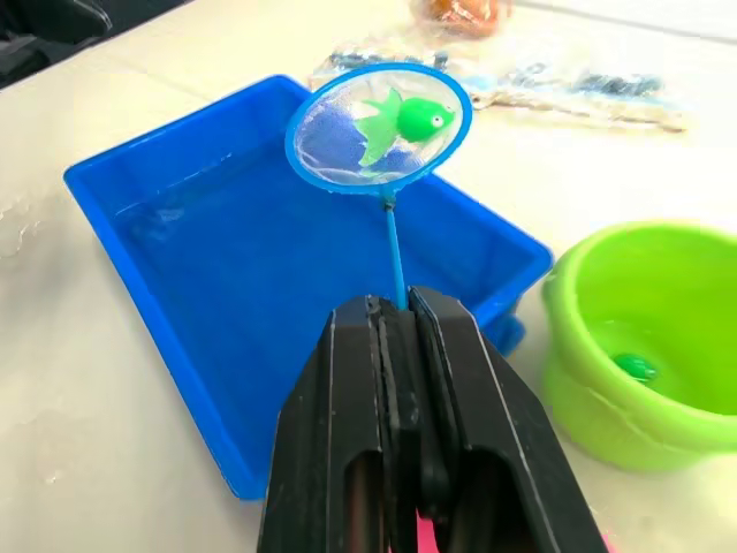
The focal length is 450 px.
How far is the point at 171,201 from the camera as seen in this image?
1.284ft

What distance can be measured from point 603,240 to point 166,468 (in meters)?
0.273

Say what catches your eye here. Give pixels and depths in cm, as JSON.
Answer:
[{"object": "green toy fish", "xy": [397, 122], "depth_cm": 18.5}]

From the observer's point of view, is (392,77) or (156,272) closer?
(392,77)

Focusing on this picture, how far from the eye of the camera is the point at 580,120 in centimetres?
46.2

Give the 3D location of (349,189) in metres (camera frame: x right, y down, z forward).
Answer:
(-0.008, -0.033, 0.176)

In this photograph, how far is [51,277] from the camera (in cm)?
37.1

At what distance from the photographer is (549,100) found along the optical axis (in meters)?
0.476

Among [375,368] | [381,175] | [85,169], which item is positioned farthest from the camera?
[85,169]

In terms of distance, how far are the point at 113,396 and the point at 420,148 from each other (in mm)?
258

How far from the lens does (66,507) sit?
0.825 feet

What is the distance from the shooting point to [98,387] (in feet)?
0.984

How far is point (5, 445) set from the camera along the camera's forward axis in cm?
27.7

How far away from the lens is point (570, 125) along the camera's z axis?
45.9cm

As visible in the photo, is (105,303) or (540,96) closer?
(105,303)

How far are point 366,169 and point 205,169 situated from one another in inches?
10.83

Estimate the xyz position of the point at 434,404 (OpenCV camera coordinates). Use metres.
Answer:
(0.009, 0.018, 0.063)

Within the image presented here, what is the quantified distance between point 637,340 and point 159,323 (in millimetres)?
275
